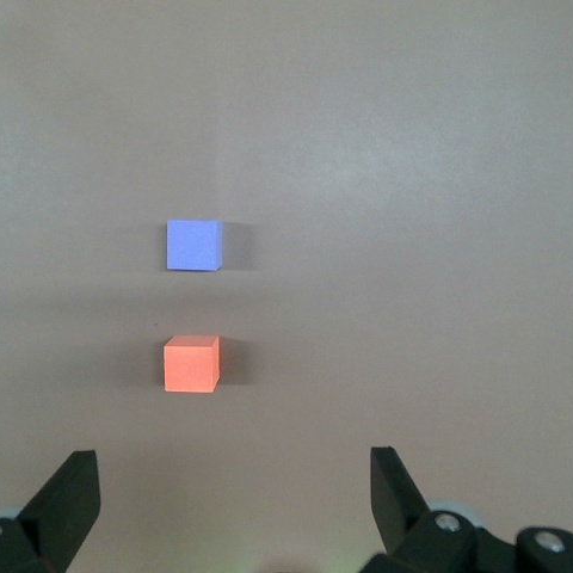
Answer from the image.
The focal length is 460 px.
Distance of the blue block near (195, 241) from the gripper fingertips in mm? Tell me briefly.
Around 420 millimetres, I'd say.

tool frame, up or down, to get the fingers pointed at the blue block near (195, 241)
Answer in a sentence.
Shift up.

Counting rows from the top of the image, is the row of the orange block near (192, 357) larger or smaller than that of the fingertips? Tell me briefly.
The row number is smaller for the orange block near (192, 357).

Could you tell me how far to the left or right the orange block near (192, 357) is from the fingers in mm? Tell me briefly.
77 millimetres to the left, approximately.

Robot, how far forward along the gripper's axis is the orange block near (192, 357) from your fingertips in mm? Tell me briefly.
Approximately 414 millimetres.

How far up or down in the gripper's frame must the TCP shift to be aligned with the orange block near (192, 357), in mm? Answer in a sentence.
It's 76 millimetres down.

